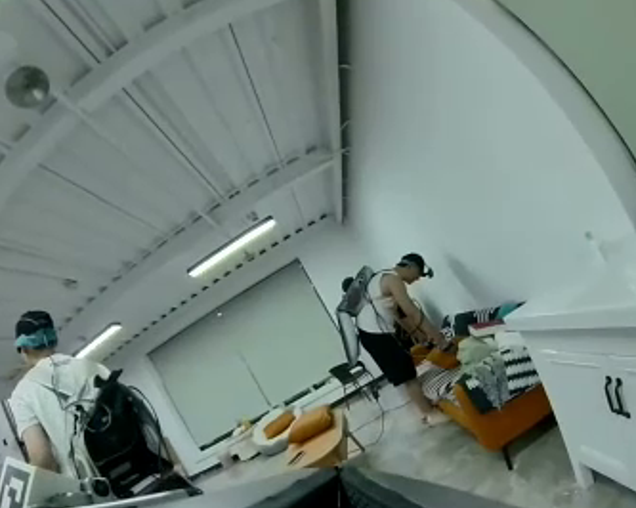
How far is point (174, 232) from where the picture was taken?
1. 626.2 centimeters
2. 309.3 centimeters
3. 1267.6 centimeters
2.

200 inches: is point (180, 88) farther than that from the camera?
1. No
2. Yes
1.

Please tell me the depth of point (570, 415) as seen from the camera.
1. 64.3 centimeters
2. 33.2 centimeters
1.

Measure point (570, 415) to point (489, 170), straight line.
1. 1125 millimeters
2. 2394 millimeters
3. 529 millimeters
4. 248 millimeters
1.

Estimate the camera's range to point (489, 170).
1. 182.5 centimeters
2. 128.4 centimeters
2.

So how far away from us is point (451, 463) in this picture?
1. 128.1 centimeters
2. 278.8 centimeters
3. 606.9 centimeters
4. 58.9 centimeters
1.

